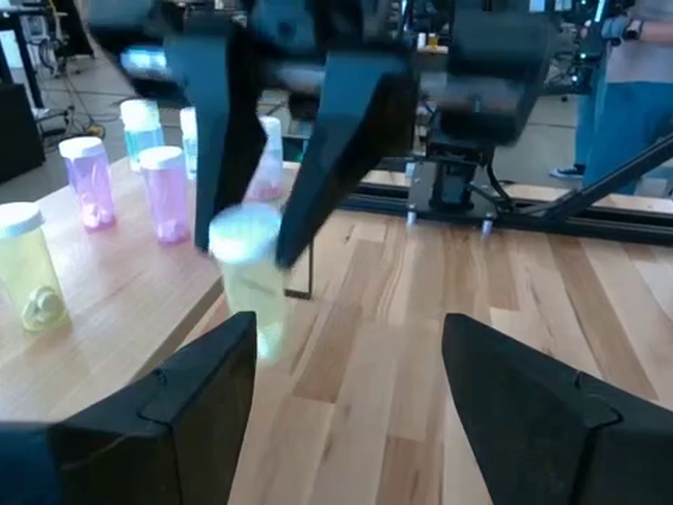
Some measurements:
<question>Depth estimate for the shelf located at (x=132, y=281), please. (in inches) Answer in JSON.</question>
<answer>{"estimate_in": 10.4}</answer>
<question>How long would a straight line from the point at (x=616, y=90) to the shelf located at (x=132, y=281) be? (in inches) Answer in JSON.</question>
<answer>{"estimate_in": 76.9}</answer>
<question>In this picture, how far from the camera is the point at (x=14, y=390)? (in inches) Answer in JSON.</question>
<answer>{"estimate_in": 7.3}</answer>
